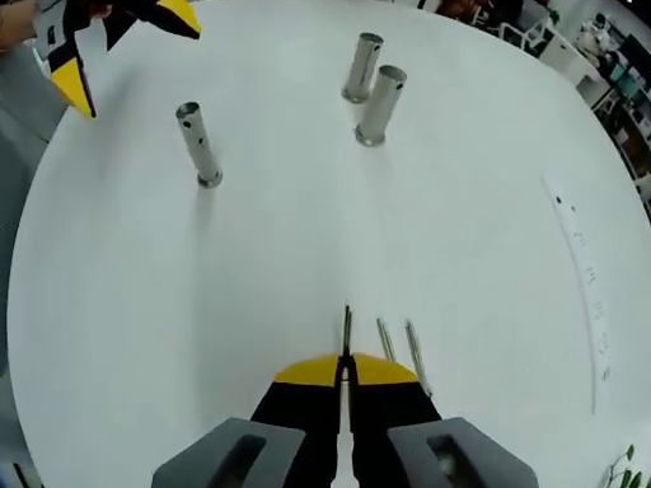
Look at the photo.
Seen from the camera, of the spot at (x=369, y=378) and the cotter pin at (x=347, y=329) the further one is the cotter pin at (x=347, y=329).
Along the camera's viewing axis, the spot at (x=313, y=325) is 15 centimeters out.
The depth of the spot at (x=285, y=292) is 15 centimeters.
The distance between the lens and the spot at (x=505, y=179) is 22 centimeters.
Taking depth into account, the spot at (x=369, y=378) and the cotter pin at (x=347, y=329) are 6 centimeters apart.
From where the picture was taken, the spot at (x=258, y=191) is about 18 centimeters away.
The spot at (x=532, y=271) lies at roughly 18 centimeters from the camera.
